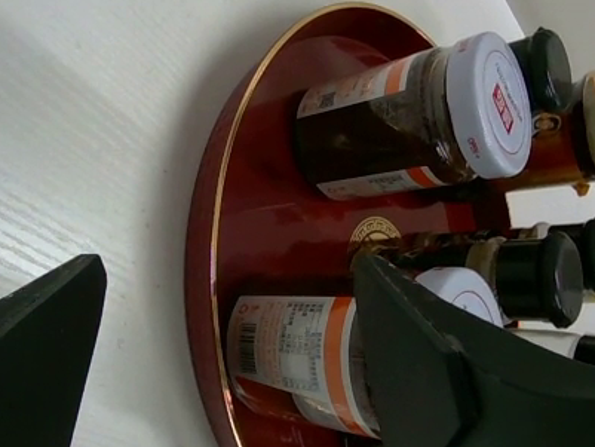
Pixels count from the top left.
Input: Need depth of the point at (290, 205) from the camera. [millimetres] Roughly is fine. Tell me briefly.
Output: About 284 mm.
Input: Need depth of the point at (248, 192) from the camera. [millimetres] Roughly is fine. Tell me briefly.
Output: About 262 mm.
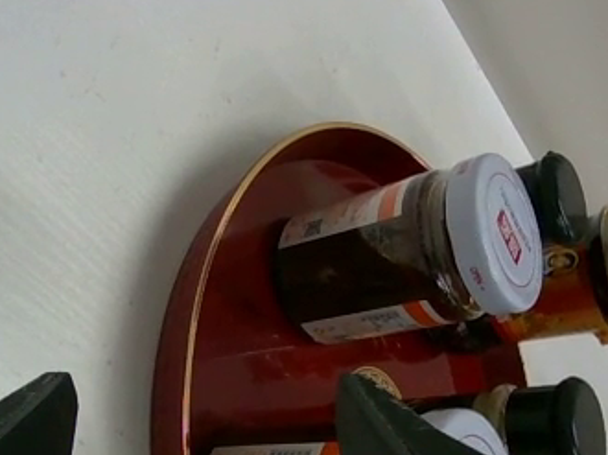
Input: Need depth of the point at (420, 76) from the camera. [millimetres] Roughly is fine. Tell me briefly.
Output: About 497 mm.
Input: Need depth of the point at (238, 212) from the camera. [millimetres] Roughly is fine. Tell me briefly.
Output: About 302 mm.
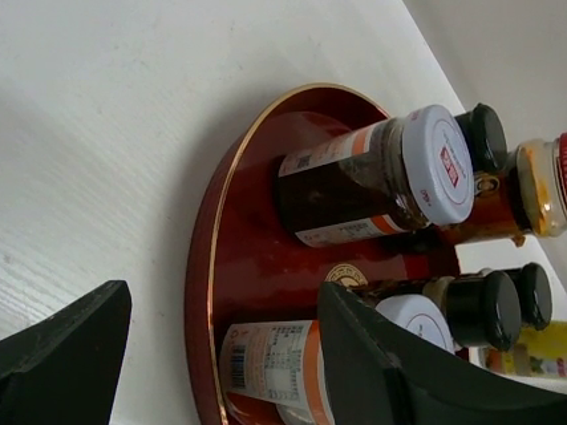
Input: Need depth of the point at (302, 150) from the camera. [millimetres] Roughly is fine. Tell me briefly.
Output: About 310 mm.
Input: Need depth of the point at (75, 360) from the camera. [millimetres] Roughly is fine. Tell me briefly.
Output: About 100 mm.
